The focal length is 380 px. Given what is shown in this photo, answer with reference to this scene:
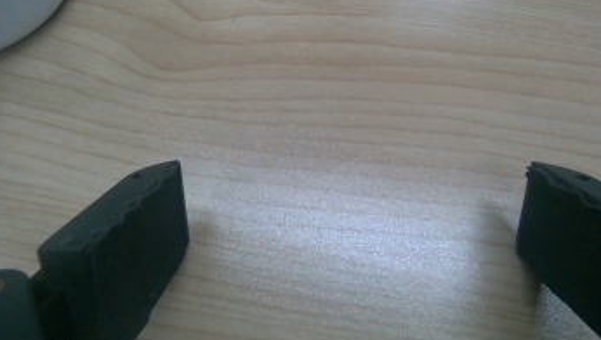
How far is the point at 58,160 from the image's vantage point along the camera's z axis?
115 mm

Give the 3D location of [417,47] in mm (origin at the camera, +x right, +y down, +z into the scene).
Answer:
(41, -43, 129)

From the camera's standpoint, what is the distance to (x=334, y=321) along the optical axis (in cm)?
9.2

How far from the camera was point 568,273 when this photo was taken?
2.79 inches

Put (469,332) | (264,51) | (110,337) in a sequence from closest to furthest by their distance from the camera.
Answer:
(110,337)
(469,332)
(264,51)

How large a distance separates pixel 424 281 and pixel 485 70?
7.5 centimetres

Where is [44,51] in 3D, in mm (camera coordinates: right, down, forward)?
(-89, -42, 134)

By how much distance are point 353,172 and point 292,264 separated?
3.1 cm

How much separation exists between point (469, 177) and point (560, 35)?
0.233 feet

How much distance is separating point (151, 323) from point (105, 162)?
0.162 feet

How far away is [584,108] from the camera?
116mm

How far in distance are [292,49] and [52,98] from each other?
0.080 m

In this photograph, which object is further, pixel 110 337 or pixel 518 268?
pixel 518 268

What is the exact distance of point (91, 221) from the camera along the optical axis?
64 mm

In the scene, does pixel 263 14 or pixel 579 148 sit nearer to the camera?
pixel 579 148

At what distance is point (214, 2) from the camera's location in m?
0.142

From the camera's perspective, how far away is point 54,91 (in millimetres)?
126

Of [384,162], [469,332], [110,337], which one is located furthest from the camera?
[384,162]

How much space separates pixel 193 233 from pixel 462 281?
7.1 centimetres

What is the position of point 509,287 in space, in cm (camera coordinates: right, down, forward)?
(5.3, 3.0, 9.4)

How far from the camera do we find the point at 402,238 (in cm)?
10.0

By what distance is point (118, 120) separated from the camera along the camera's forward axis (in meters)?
0.120

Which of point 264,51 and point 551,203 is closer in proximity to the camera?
point 551,203
